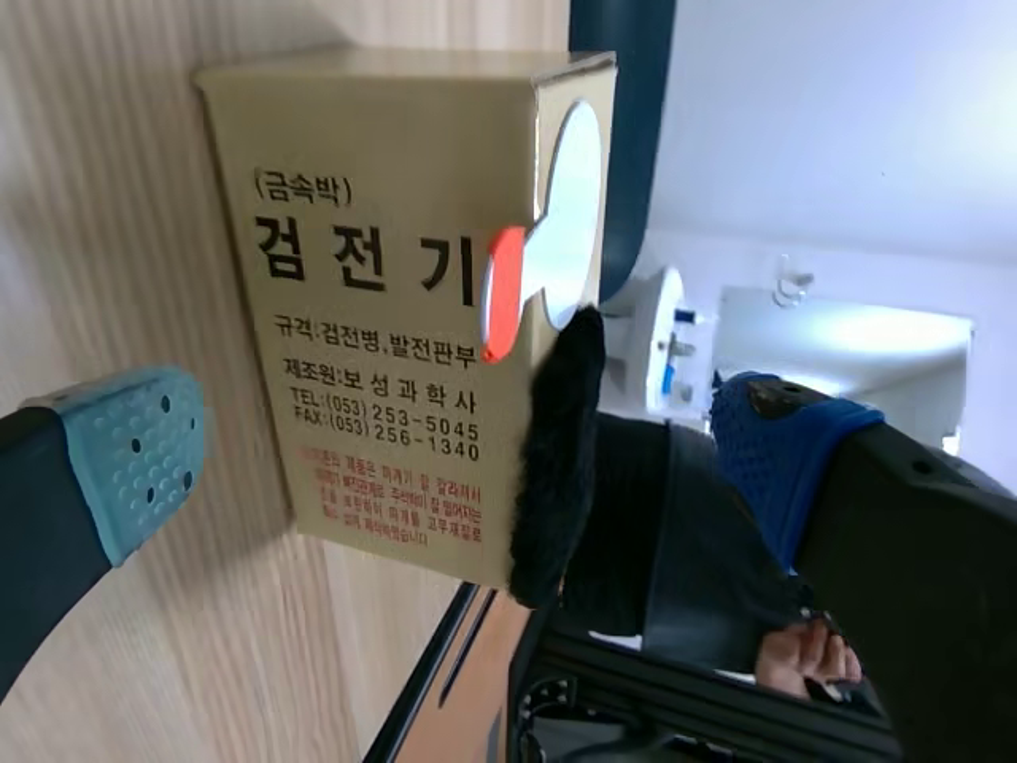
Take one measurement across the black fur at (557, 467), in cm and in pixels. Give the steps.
True size ≈ 10.5 cm
Endpoints: (541, 604), (577, 312)
Size in the image = √((577 - 541)² + (604 - 312)²) = 294 px
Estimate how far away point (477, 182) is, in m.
0.158
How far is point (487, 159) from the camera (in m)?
0.155
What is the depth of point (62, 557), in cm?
7.7
